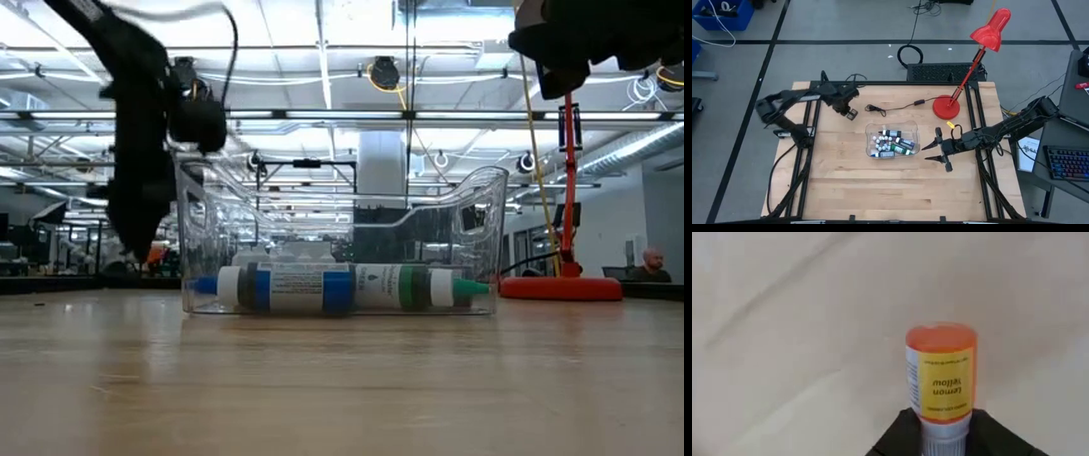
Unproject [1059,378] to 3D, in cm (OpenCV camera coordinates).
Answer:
(6.6, 1.4, 12.3)

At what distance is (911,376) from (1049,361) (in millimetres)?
66

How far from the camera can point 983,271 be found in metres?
0.12

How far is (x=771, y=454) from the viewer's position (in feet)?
0.48

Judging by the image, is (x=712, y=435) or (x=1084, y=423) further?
(x=712, y=435)

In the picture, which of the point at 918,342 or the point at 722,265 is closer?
the point at 918,342

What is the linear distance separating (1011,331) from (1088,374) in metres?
0.04

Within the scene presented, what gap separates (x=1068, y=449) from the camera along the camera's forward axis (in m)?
0.13

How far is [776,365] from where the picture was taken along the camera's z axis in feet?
0.47

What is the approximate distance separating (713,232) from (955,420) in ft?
0.38

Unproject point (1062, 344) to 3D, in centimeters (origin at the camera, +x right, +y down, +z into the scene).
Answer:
(6.5, 0.0, 12.0)

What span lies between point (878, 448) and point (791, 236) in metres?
0.09

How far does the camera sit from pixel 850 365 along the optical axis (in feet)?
0.45

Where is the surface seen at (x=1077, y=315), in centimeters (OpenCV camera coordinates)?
(6.9, -1.1, 11.6)

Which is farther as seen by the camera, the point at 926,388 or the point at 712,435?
the point at 712,435

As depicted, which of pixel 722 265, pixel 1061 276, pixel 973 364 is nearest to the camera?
pixel 973 364

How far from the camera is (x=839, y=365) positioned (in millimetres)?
137

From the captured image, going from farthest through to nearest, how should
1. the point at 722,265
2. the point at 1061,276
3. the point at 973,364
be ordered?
the point at 722,265, the point at 1061,276, the point at 973,364

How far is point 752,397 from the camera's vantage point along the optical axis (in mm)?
146

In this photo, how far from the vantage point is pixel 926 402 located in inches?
3.36

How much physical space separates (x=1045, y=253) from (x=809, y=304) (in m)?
0.09

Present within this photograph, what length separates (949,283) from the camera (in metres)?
0.12

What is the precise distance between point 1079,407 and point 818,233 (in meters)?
0.12
